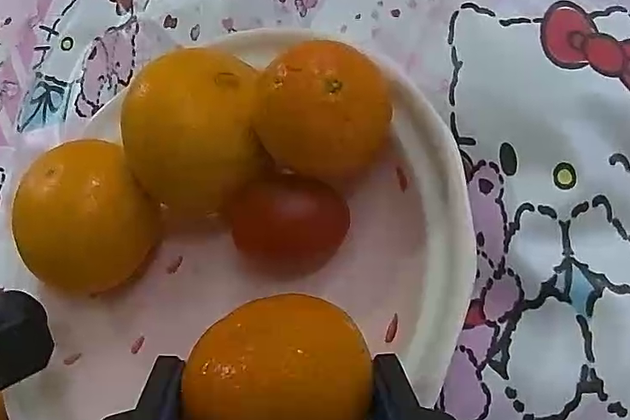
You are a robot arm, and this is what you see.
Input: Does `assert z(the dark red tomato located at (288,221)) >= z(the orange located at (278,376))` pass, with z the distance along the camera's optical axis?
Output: Yes
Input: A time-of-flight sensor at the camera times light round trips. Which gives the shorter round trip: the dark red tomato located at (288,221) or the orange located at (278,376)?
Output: The orange
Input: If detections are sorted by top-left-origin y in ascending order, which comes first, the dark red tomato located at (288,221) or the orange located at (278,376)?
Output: The dark red tomato
